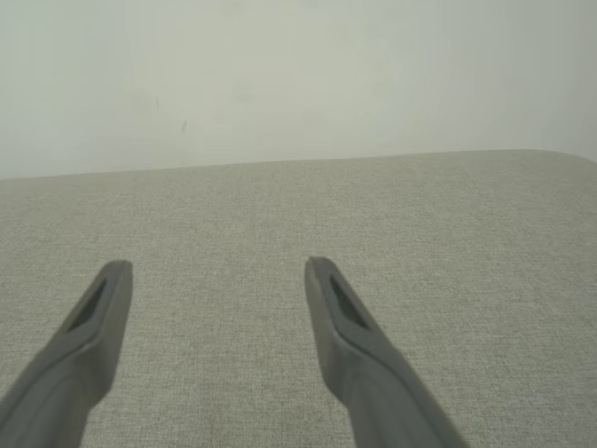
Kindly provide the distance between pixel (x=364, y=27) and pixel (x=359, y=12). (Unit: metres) 0.018
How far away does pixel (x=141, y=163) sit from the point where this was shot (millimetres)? 655
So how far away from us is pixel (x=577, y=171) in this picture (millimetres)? 472
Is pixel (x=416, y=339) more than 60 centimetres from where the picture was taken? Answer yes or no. No.
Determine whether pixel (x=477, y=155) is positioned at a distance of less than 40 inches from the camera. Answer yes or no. Yes.
